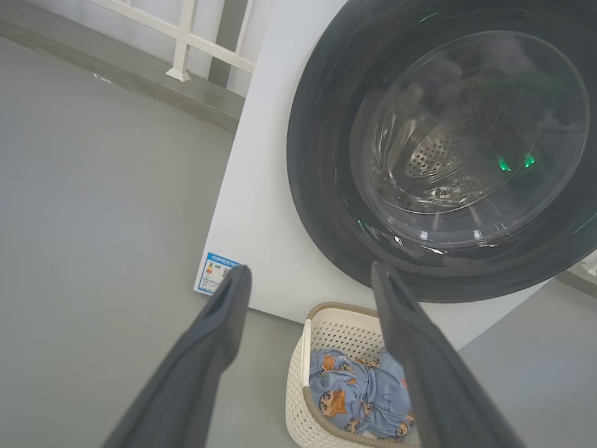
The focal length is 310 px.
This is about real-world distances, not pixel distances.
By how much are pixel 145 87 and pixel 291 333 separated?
97.5cm

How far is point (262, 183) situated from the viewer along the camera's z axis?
44.0cm

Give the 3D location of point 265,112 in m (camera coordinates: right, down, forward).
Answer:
(-0.041, -0.138, 0.381)

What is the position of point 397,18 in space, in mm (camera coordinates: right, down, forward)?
(100, -208, 297)

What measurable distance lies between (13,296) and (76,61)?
2.981ft

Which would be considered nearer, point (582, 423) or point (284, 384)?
point (284, 384)

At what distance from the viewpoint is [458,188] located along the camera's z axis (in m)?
0.472

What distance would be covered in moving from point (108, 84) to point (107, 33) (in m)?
0.217

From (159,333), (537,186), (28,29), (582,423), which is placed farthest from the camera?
(28,29)

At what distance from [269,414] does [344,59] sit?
53.1 centimetres

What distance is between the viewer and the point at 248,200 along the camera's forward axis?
460mm

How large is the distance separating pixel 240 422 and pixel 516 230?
52.1 cm

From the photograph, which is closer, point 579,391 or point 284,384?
point 284,384

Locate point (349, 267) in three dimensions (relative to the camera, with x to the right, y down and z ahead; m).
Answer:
(0.081, 0.069, 0.484)

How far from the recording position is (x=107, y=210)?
0.688 meters

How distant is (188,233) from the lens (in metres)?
0.727

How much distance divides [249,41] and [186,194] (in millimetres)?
608

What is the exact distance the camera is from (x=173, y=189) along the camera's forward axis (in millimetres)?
818

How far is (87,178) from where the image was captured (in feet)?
2.407

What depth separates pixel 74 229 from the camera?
62.3 centimetres

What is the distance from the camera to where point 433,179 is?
468mm

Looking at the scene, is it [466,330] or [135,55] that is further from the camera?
[135,55]

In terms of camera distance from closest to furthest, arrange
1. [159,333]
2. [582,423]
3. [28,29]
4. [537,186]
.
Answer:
[537,186] → [159,333] → [582,423] → [28,29]
